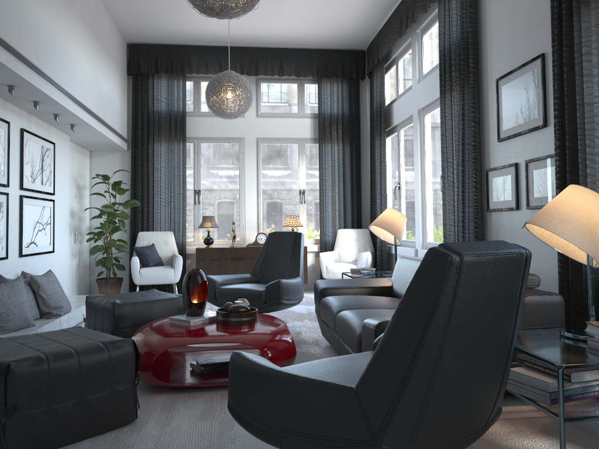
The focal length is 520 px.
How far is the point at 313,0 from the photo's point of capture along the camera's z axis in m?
5.62

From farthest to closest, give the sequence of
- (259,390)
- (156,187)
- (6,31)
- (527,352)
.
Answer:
(156,187) → (6,31) → (527,352) → (259,390)

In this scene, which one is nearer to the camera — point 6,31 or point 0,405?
point 0,405

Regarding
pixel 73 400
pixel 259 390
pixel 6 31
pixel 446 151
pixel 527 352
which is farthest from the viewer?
pixel 446 151

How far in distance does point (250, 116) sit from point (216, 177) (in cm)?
96

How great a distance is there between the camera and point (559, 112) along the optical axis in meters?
2.90

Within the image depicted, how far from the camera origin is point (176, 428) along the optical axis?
223cm

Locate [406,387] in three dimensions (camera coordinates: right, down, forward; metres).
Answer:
(0.27, 0.47, 1.32)

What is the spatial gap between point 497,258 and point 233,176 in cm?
589

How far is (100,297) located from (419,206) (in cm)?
327

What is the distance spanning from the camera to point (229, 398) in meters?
1.73

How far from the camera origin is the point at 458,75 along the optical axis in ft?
14.0

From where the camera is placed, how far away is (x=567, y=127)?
2838 mm

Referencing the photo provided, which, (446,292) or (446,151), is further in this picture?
(446,151)

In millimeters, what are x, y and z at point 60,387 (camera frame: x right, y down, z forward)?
(-946, 727, 2051)

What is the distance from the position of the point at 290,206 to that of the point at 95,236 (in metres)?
2.52

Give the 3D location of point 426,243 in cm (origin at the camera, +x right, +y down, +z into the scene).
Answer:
(131, 41, 537)

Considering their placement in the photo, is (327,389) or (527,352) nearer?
(327,389)

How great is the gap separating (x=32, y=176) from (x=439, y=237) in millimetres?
3814

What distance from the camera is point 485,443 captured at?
2.04 meters

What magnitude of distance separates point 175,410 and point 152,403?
0.17m

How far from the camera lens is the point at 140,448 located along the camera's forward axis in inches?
80.0

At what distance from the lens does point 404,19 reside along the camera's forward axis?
17.7ft
